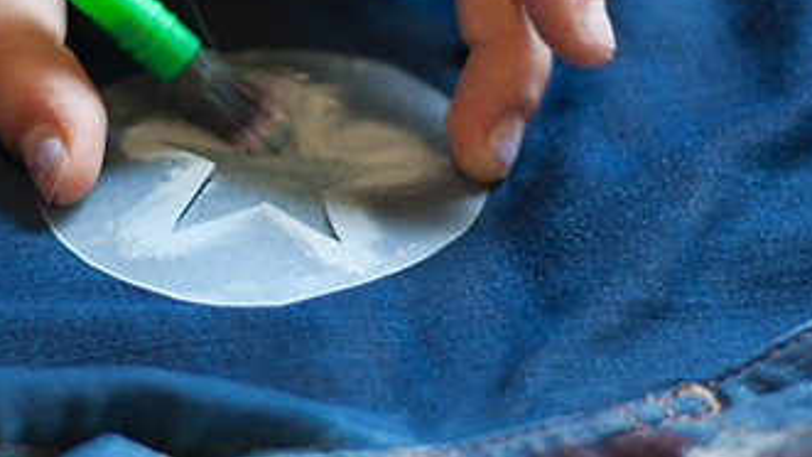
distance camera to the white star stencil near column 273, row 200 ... 285 millimeters.
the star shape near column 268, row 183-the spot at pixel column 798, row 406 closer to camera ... The spot at pixel column 798, row 406.
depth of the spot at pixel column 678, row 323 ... 264 millimeters.
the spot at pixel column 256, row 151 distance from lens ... 292 millimeters.
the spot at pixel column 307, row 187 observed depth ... 287 millimeters.
